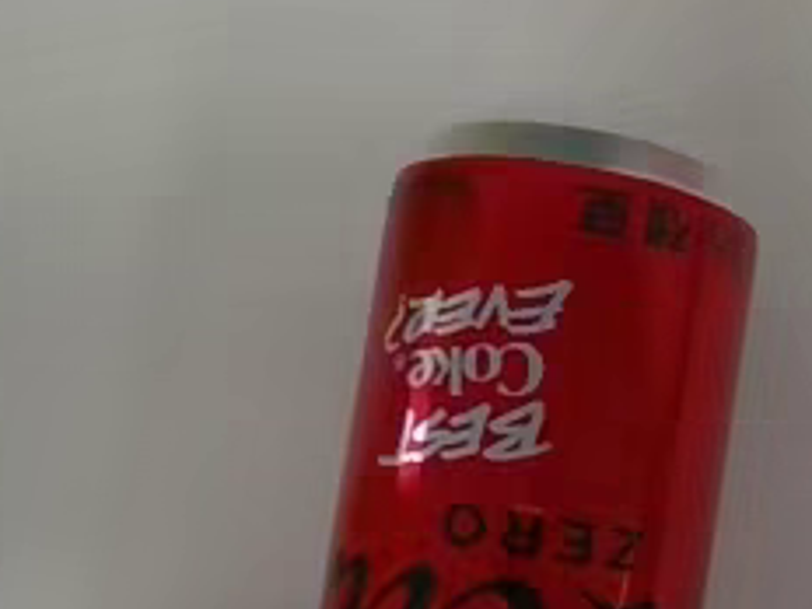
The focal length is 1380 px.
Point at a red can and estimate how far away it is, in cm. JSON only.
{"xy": [516, 551], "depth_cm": 16.8}
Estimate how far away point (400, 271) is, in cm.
18.0
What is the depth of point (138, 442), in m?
0.23
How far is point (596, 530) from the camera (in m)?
0.17
